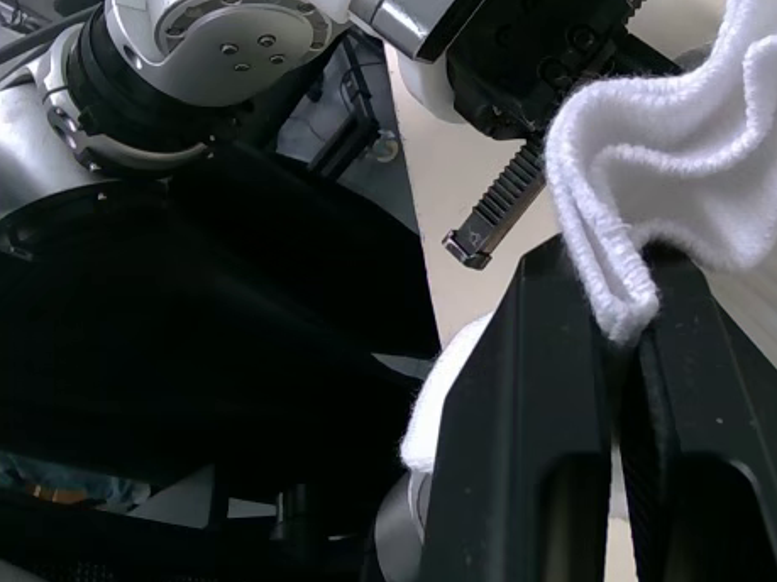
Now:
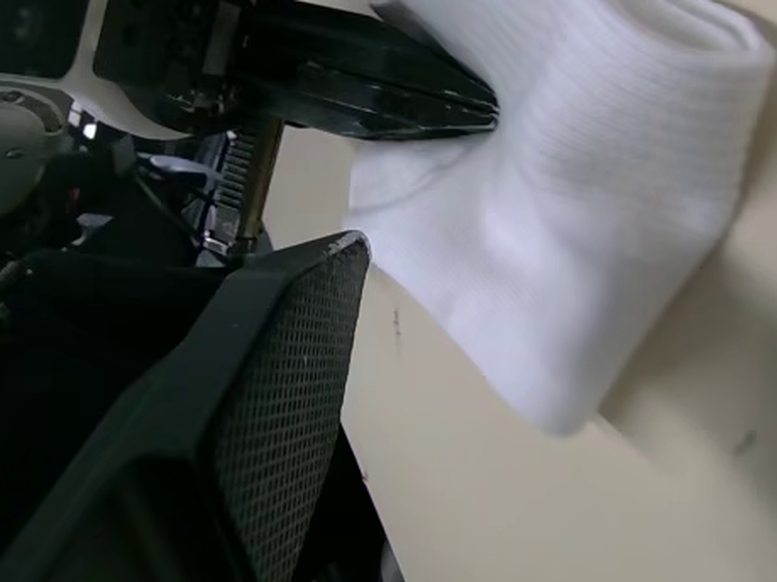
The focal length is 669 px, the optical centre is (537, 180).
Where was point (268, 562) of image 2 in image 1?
on the gripper
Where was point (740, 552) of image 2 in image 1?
out of view
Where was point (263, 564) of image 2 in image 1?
on the gripper
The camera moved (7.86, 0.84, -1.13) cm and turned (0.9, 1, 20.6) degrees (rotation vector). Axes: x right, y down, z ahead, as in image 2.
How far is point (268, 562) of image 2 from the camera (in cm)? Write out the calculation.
In image 1: it moves with the camera, so can't triangulate
Depth by eye ≈ 6.5 cm
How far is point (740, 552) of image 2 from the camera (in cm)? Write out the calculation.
In image 1: out of view, so can't triangulate
Depth by eye ≈ 10.1 cm
